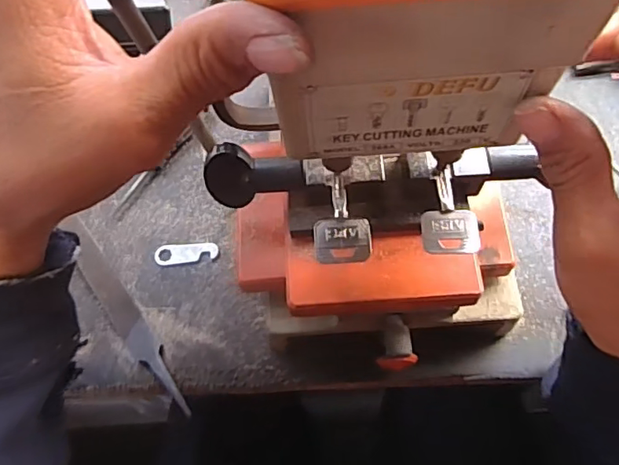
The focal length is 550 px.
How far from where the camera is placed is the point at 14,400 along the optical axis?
0.203m

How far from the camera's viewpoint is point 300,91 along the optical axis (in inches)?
7.55

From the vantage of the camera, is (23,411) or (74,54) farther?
(23,411)

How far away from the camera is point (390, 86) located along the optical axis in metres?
0.194

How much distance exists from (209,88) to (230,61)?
0.034 feet

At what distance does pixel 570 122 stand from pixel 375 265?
0.427 ft

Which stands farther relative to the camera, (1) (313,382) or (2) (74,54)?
(1) (313,382)

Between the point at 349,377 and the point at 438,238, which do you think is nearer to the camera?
the point at 438,238

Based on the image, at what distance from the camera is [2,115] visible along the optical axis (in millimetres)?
158

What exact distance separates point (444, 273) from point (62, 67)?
21.2 centimetres

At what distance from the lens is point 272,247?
1.067ft

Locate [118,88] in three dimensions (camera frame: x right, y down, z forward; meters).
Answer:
(-0.054, -0.041, 0.154)

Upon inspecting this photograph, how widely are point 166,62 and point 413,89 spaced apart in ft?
0.289

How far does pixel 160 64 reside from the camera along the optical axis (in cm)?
15.4

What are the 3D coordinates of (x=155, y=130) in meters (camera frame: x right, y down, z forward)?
(-0.045, -0.030, 0.159)

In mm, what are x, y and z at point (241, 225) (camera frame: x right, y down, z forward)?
(-41, -4, 327)

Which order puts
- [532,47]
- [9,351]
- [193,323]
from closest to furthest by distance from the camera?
[532,47]
[9,351]
[193,323]

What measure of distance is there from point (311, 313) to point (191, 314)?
11.1 centimetres

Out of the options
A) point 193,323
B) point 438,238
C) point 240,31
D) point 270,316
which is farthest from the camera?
point 193,323

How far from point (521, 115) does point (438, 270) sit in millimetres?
117

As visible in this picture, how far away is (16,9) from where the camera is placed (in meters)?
0.149

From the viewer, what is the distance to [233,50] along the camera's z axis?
0.150 m

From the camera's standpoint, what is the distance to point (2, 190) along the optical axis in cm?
16.5
